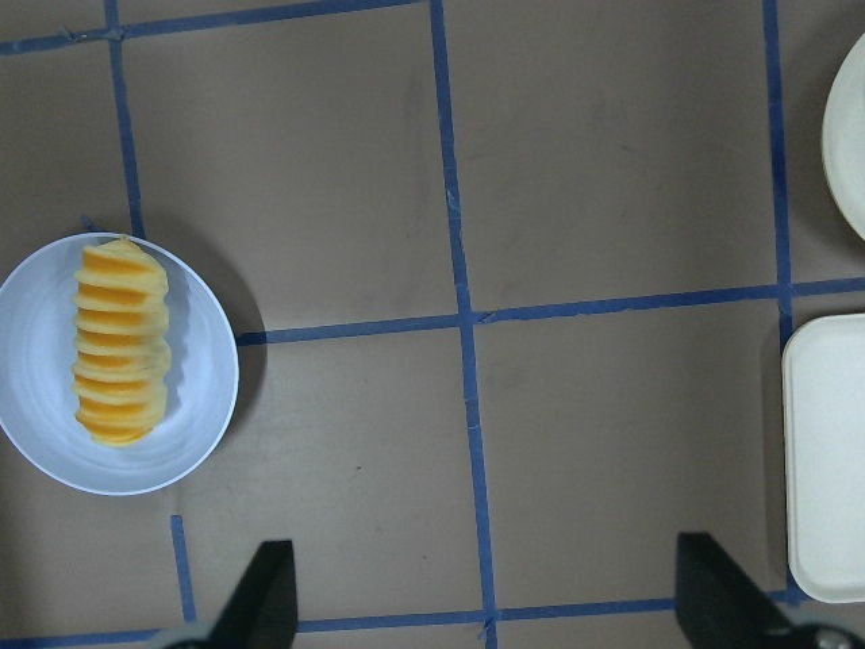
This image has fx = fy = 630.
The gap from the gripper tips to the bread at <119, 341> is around 37.7 cm.
